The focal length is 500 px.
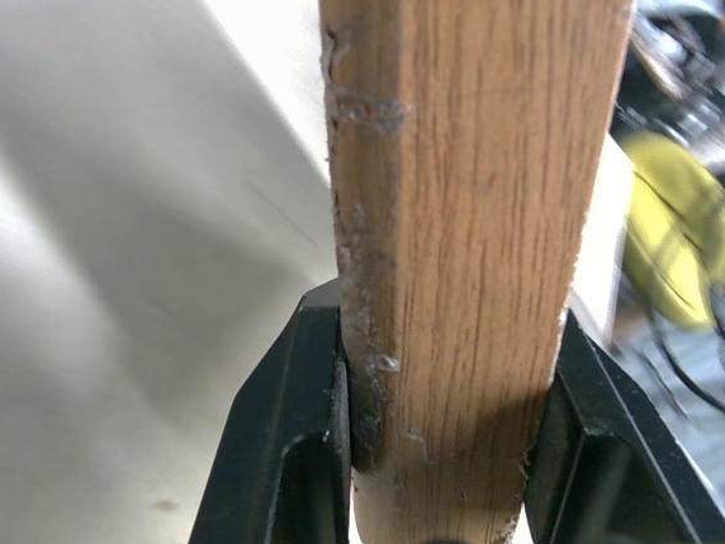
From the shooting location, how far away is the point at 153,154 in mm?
165

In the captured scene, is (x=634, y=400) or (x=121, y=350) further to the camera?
(x=121, y=350)

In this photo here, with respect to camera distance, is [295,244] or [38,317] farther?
[295,244]

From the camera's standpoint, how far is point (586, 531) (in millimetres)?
62

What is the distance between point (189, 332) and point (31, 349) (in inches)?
1.51

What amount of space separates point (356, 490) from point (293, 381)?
0.083 ft

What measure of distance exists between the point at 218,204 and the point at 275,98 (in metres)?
0.071

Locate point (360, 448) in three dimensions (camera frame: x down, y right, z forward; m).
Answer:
(0.025, 0.000, 0.071)

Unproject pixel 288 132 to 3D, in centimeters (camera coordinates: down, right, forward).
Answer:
(-5.9, -3.1, 21.3)

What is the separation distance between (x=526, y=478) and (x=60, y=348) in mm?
108

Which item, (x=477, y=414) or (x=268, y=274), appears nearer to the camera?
(x=477, y=414)

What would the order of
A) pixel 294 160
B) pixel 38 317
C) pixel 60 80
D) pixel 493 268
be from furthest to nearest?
pixel 294 160 → pixel 60 80 → pixel 38 317 → pixel 493 268

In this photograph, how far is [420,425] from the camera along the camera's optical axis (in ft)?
0.211

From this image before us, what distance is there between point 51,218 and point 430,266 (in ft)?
0.393

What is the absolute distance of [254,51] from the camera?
0.223 metres

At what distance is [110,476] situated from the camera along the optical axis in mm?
115

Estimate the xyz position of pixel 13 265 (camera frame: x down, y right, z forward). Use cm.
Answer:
(-0.2, -8.4, 12.2)

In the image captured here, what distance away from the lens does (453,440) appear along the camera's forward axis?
66 millimetres

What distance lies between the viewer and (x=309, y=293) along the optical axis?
8.0cm

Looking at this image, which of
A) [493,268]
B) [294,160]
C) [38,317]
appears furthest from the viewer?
[294,160]

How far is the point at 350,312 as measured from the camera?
61mm

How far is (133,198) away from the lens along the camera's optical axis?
0.498ft
